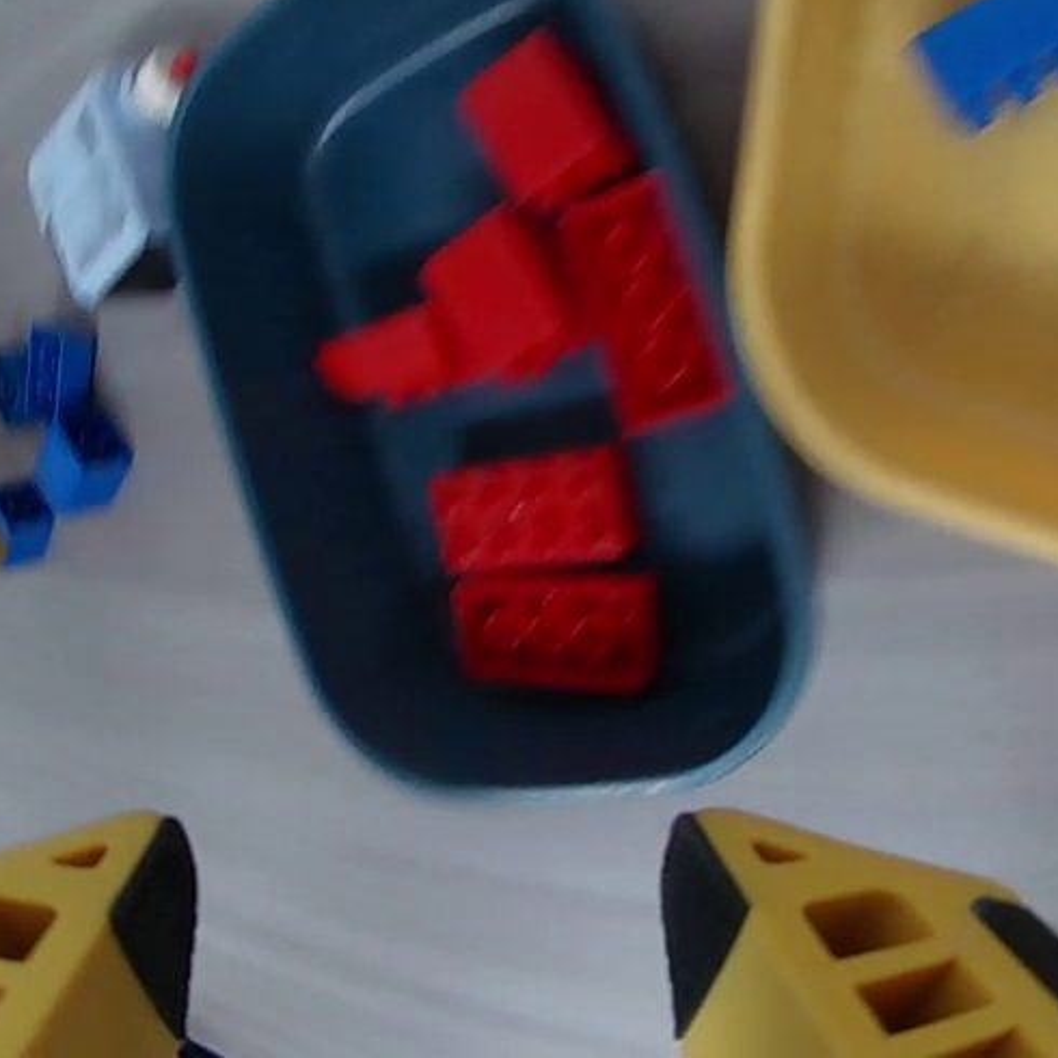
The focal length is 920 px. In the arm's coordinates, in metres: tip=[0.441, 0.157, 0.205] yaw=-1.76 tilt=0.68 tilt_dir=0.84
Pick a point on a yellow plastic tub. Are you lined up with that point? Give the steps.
Yellow plastic tub: at (974, 335)
Going straight down, the gripper lands at: (826, 499)
Error right in the image: about 0.041 m
Error up in the image: about 0.050 m
Image right, in the arm's axes = (cos(yaw), sin(yaw)) = (cos(-1.76), sin(-1.76)) = (-0.188, -0.982)
Image up, in the arm's axes = (-sin(yaw), cos(yaw)) = (0.982, -0.188)
Move = error right * image right + error up * image up = 0.041 * (-0.188, -0.982) + 0.050 * (0.982, -0.188) = (0.041, -0.050) m
Goal = tip + move = (0.441, 0.157) + (0.041, -0.050) = (0.482, 0.107) m
Length of the move = sqrt(0.041^2 + (-0.050)^2) = 0.065 m
Lined up (within 0.02 m)? 0.065 >= 0.02, so no
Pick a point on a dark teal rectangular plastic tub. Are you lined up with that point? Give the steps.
Dark teal rectangular plastic tub: at (327, 167)
Going straight down, the gripper lands at: (826, 499)
Error right in the image: about -0.176 m
Error up in the image: about 0.102 m
Image right, in the arm's axes = (cos(yaw), sin(yaw)) = (cos(-1.76), sin(-1.76)) = (-0.188, -0.982)
Image up, in the arm's axes = (-sin(yaw), cos(yaw)) = (0.982, -0.188)
Move = error right * image right + error up * image up = -0.176 * (-0.188, -0.982) + 0.102 * (0.982, -0.188) = (0.133, 0.154) m
Goal = tip + move = (0.441, 0.157) + (0.133, 0.154) = (0.574, 0.311) m
Length of the move = sqrt(0.133^2 + 0.154^2) = 0.203 m
Lined up (within 0.02 m)? 0.203 >= 0.02, so no
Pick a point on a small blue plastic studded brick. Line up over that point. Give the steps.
Small blue plastic studded brick: at (14, 508)
Going straight down, the gripper lands at: (826, 499)
Error right in the image: about -0.395 m
Error up in the image: about -0.054 m
Image right, in the arm's axes = (cos(yaw), sin(yaw)) = (cos(-1.76), sin(-1.76)) = (-0.188, -0.982)
Image up, in the arm's axes = (-sin(yaw), cos(yaw)) = (0.982, -0.188)
Move = error right * image right + error up * image up = -0.395 * (-0.188, -0.982) + (-0.054) * (0.982, -0.188) = (0.021, 0.398) m
Goal = tip + move = (0.441, 0.157) + (0.021, 0.398) = (0.462, 0.555) m
Length of the move = sqrt(0.021^2 + 0.398^2) = 0.399 m
Lined up before moving (within 0.02 m)? 0.399 >= 0.02, so no
